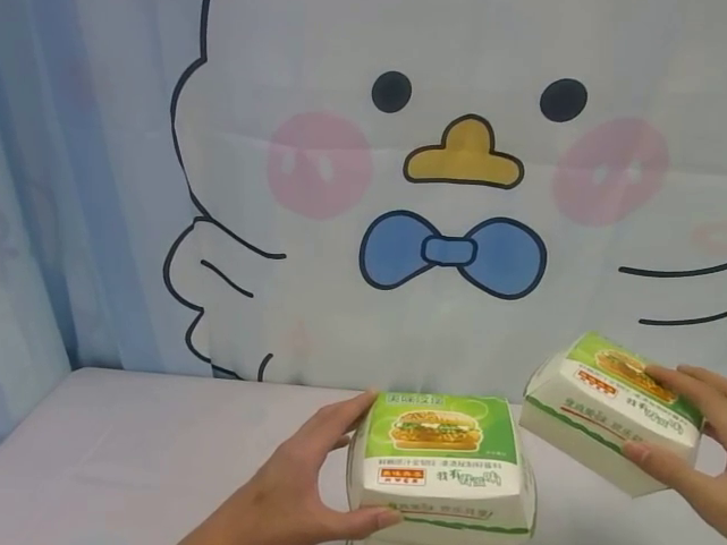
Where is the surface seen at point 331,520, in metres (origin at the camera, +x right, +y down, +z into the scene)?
(-0.020, 0.178, 0.341)

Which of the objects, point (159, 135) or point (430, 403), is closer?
point (430, 403)

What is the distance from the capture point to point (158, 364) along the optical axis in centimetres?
72.1

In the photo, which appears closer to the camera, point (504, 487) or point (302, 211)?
point (504, 487)

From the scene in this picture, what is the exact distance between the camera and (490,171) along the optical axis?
0.604 m

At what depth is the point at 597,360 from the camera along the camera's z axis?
1.390 ft

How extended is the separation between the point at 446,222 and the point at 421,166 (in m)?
0.075

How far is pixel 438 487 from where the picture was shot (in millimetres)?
344

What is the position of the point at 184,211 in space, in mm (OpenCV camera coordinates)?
(-204, -77, 630)

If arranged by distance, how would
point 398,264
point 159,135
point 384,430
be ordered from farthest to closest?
point 398,264, point 159,135, point 384,430

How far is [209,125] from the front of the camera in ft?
2.004

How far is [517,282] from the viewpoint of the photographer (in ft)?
2.086

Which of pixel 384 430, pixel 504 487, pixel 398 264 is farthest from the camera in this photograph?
pixel 398 264

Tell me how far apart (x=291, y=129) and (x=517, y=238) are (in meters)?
0.273

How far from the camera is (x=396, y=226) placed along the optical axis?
0.635m

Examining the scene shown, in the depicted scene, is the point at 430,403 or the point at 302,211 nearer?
the point at 430,403

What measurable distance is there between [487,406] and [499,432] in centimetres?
2.9

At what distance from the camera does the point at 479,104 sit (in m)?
0.593

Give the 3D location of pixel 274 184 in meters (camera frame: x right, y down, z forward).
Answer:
(-0.097, -0.104, 0.606)

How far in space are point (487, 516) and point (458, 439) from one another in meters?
0.059

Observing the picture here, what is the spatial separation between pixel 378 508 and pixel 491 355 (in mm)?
378

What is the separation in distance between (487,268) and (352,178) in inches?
7.62

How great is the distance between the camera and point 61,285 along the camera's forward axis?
27.81 inches
